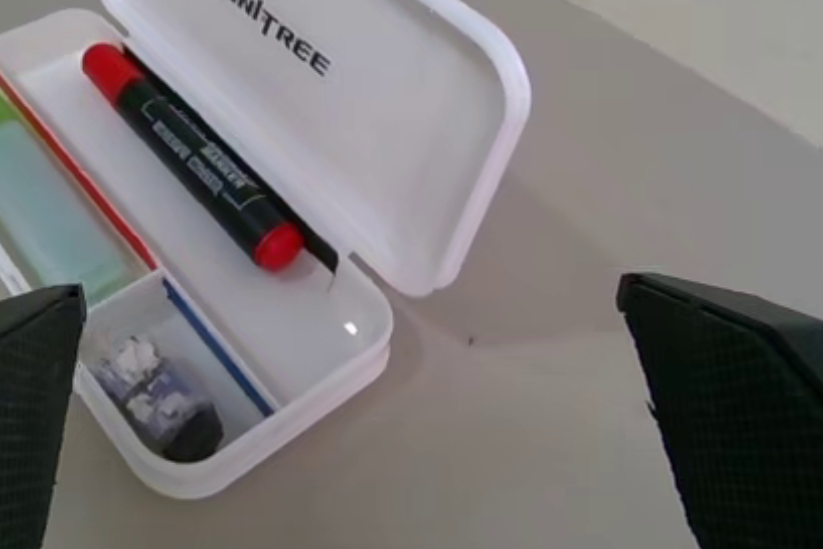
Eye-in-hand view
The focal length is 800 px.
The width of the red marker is 0.018 m.
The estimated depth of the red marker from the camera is 0.268 m.
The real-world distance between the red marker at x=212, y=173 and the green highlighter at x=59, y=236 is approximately 0.054 m.
